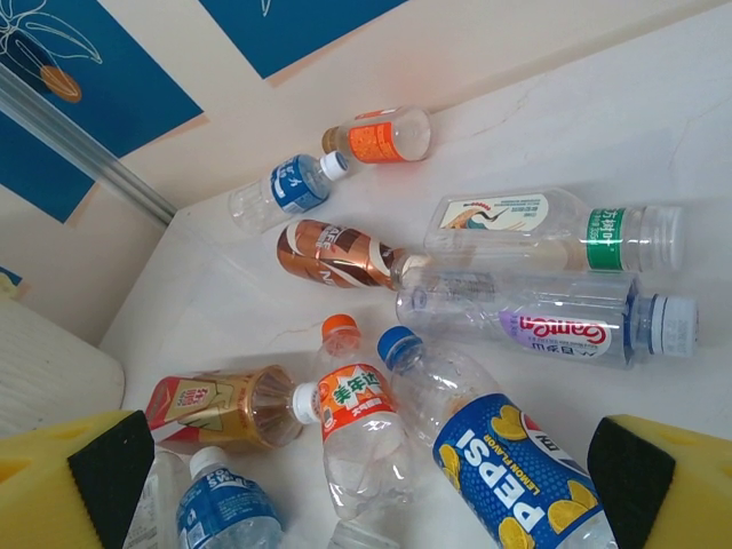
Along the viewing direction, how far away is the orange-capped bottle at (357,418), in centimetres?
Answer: 28.5
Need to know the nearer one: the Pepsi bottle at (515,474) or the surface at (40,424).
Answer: Pepsi bottle at (515,474)
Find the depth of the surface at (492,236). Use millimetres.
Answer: 311
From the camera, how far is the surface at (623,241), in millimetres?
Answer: 267
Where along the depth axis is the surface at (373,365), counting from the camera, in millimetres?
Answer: 330
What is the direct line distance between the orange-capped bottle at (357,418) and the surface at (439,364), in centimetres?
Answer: 6.2
